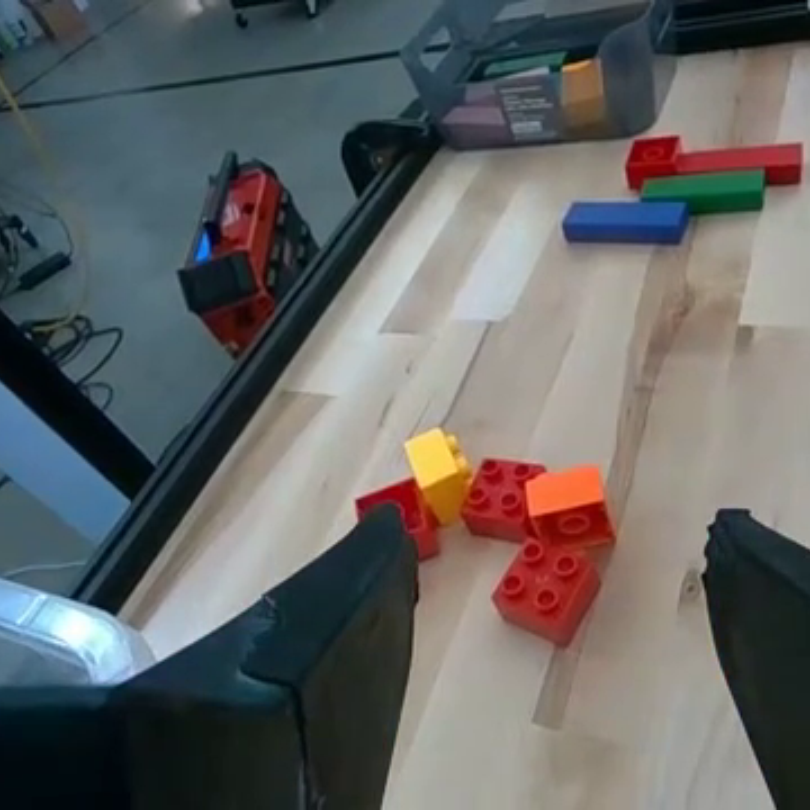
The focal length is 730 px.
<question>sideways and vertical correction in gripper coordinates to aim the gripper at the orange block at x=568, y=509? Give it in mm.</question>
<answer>The in-plane displacement from the gripper axis to the orange block at x=568, y=509 amounts to 19 millimetres to the right and 86 millimetres down.</answer>
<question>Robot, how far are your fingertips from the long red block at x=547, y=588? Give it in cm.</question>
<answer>The long red block at x=547, y=588 is 19 centimetres away.</answer>
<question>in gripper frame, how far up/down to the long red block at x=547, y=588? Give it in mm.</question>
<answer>In the gripper frame, the vertical correction needed to align with the long red block at x=547, y=588 is 108 millimetres down.</answer>
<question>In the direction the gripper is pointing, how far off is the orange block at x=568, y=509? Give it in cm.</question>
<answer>Something like 17 centimetres.</answer>
